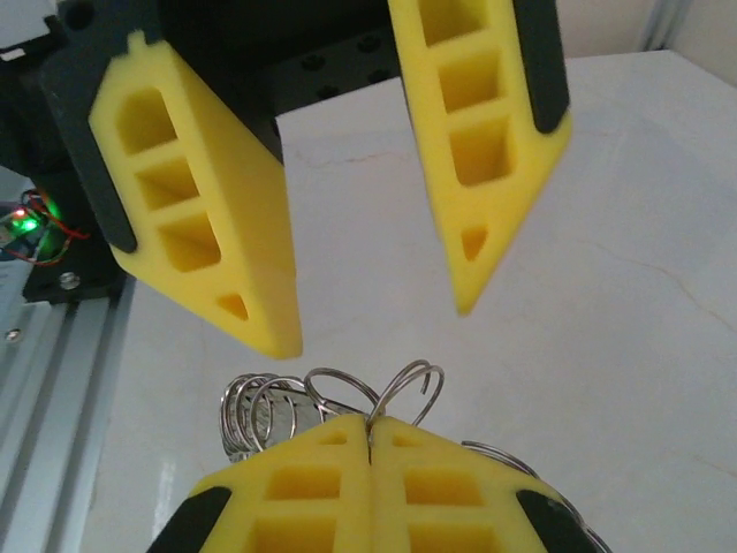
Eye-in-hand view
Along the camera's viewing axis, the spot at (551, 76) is 3.0 inches out.
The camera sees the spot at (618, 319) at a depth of 12.6 inches.
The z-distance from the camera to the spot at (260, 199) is 4.1 inches.
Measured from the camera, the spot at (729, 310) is 12.8 inches away.
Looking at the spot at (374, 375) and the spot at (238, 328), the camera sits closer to the spot at (238, 328).
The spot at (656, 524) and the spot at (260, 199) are 10.2 inches apart.
